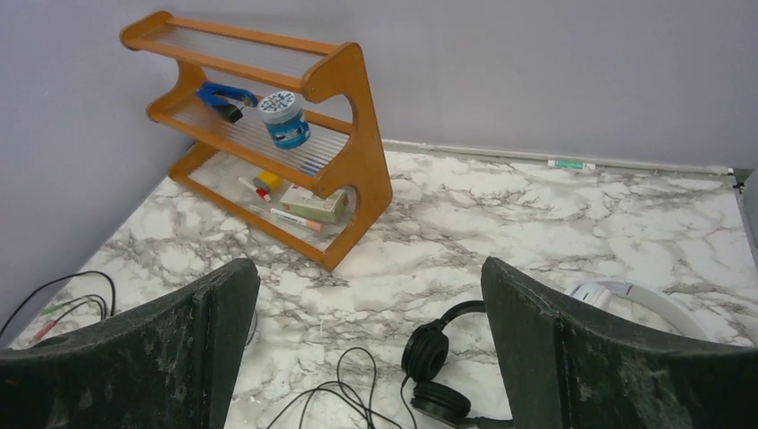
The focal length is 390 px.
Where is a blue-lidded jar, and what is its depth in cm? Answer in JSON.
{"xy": [280, 109], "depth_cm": 58.5}
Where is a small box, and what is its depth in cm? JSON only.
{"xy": [304, 205], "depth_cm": 68.6}
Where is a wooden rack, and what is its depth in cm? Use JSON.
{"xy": [341, 154], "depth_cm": 56.5}
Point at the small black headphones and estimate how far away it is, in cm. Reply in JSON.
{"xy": [438, 401], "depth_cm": 43.3}
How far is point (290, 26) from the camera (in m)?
0.71
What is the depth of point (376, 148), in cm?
62.3
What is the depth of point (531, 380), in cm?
10.0
